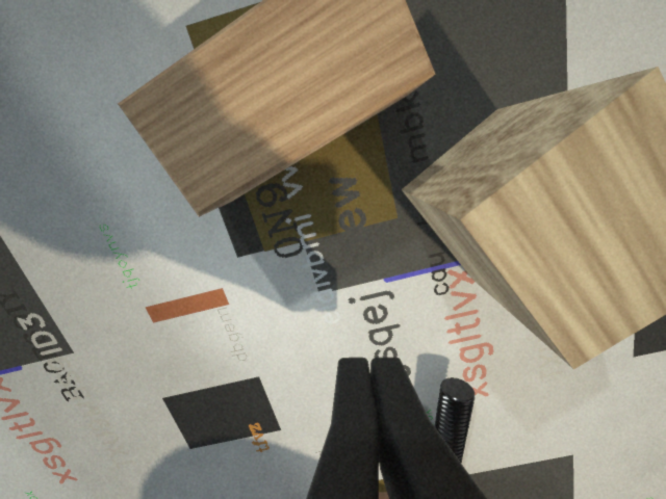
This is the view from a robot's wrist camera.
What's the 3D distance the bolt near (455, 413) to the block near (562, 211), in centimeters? 8.3 centimeters
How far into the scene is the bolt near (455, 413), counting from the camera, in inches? 4.1 inches
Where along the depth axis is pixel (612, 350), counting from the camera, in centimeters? 11.7 centimeters
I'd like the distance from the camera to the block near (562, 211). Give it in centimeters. 5.3 centimeters
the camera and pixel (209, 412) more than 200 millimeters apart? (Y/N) N
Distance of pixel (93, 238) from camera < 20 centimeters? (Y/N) Y
